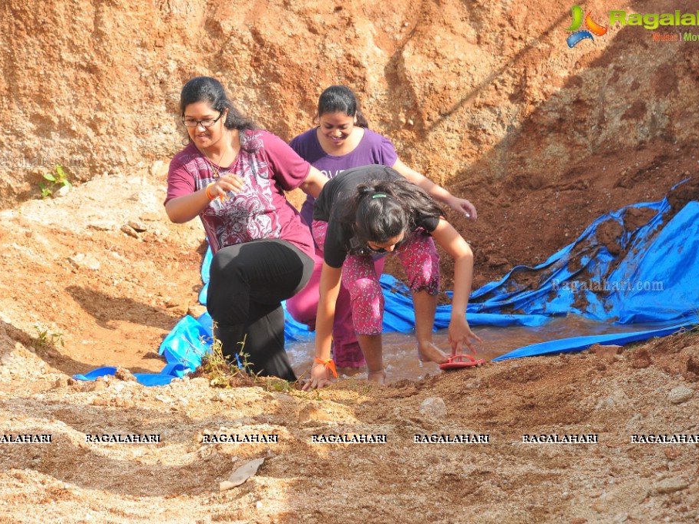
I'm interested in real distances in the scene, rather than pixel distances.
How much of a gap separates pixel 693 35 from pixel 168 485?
32.9ft

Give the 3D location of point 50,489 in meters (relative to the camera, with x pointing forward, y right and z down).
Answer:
(5.37, -1.00, 0.76)

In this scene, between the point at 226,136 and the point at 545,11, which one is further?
the point at 545,11

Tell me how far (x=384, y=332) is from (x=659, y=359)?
4258 millimetres

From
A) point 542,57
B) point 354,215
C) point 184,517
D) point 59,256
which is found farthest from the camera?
point 542,57

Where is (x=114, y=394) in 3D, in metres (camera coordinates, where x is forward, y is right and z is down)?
(7.04, -1.03, 0.58)

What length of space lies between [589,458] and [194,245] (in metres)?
9.22

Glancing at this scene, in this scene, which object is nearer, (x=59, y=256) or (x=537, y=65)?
(x=59, y=256)

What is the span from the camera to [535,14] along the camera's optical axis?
596 inches

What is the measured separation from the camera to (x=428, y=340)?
27.3 feet

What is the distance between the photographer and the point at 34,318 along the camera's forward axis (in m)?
10.1

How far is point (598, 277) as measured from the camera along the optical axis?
36.6 feet

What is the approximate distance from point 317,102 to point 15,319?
6367mm

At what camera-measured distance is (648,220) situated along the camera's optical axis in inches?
457

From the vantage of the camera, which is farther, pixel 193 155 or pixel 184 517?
pixel 193 155

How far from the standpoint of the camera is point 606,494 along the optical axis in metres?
4.97

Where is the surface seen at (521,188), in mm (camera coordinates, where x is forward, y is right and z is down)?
(14635, 1565, -670)

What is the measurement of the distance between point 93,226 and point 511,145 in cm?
403

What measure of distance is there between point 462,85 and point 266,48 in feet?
6.24

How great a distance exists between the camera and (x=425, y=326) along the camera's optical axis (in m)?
8.32

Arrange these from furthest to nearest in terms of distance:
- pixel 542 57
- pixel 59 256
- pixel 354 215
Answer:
pixel 542 57 > pixel 59 256 > pixel 354 215

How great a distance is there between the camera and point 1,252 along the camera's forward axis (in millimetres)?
11557

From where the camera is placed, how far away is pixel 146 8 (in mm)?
15531
